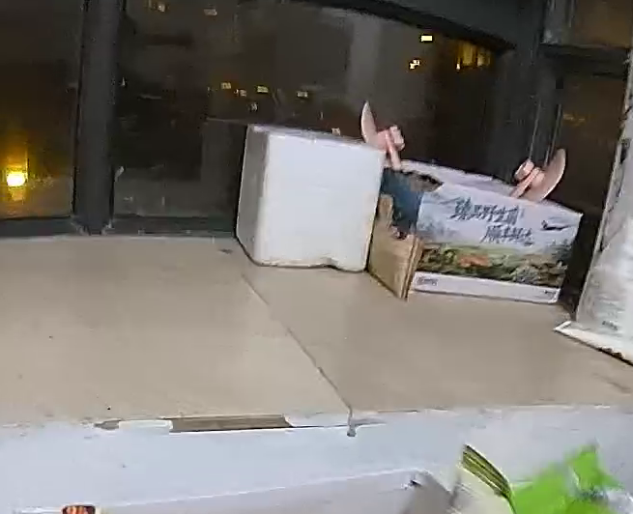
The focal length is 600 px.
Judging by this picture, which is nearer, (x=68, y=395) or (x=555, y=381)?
(x=68, y=395)

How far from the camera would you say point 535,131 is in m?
1.038

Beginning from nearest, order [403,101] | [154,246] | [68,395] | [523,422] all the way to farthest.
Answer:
[68,395]
[523,422]
[154,246]
[403,101]

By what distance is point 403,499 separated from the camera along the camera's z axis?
402 millimetres

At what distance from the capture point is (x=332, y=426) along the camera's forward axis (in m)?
0.443

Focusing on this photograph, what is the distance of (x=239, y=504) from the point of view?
0.344 meters

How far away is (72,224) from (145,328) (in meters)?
0.390

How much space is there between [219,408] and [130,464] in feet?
0.254

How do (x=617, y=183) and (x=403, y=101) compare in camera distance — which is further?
(x=403, y=101)

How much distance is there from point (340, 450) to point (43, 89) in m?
0.677

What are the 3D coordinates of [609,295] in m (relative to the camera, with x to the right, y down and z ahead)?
(0.421, 0.028, 0.787)

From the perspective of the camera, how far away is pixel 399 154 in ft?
3.374

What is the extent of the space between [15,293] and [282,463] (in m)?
0.362

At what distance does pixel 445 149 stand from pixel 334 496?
81.1cm

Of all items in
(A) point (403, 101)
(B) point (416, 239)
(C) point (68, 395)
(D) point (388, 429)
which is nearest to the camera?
(C) point (68, 395)

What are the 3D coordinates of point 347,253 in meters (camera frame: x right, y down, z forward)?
(0.042, -0.005, 0.824)

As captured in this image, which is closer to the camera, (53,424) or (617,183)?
(53,424)

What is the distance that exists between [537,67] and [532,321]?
51.4 centimetres

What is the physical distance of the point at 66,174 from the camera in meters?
0.842

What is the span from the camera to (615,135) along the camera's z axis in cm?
89.5

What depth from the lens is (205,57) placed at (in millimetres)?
873

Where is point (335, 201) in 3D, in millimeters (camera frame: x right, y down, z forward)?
(27, -75, 797)

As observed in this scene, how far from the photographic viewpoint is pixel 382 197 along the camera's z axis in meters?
0.817
